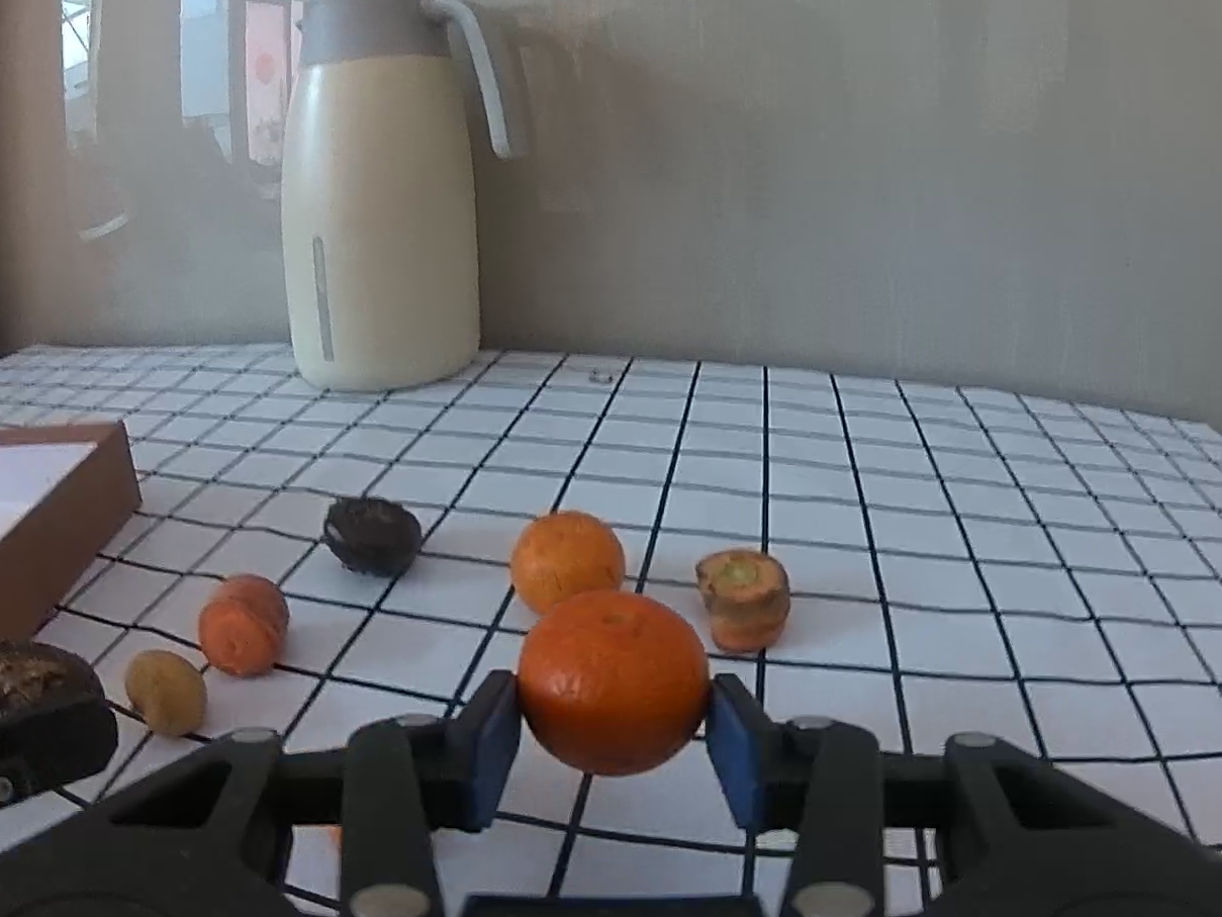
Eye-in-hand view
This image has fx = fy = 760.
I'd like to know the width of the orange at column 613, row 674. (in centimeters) 4
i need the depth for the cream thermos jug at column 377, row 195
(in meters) 0.41
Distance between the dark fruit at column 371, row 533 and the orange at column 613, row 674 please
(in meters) 0.17
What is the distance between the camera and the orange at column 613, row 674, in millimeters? 133
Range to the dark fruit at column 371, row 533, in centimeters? 28
